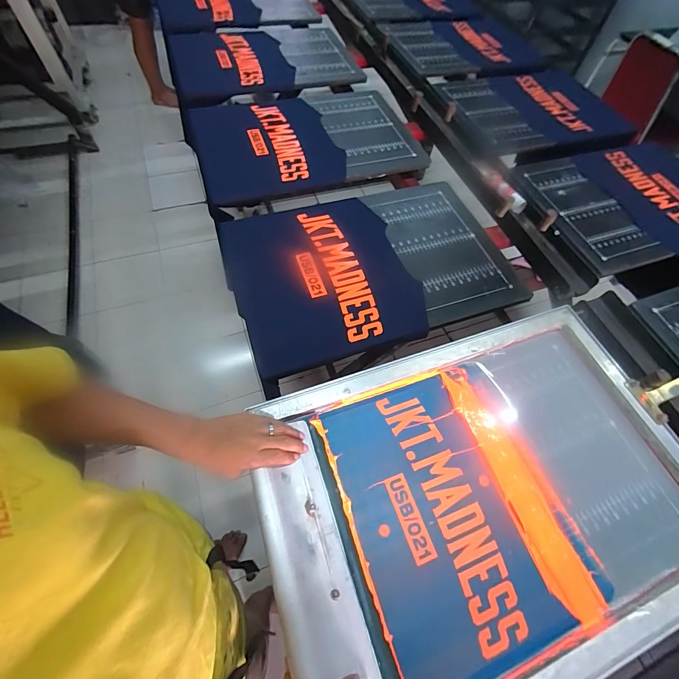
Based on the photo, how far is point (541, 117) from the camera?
42.84 inches

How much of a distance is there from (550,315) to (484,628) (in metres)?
0.536

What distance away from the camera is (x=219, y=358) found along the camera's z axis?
5.484 feet

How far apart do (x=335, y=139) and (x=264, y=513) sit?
94.7cm

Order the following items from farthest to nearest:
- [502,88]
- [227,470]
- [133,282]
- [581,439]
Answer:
[133,282] → [502,88] → [581,439] → [227,470]

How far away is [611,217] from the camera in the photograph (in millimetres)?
853

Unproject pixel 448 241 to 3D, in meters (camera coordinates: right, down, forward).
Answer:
(0.256, -0.232, 0.798)

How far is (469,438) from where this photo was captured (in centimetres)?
57.9

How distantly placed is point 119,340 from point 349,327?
4.461 feet

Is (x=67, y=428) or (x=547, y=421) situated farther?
(x=547, y=421)

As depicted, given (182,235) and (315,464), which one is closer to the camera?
(315,464)

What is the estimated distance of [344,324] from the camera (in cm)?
66.6

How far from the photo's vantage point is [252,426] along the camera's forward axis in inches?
19.05

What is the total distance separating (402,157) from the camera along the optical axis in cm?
92.1

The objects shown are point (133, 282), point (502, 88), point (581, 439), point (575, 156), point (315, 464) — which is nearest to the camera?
point (315, 464)

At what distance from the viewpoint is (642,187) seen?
925 mm

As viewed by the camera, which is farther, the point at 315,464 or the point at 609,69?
the point at 609,69

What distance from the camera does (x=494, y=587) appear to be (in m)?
0.480

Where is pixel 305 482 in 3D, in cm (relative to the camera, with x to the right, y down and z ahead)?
(-4.8, 20.4, 50.1)

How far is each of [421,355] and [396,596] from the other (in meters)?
0.356

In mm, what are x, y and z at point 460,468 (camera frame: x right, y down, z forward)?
(193, 204, 554)

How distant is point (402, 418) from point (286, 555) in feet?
0.873

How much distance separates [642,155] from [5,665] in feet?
5.781
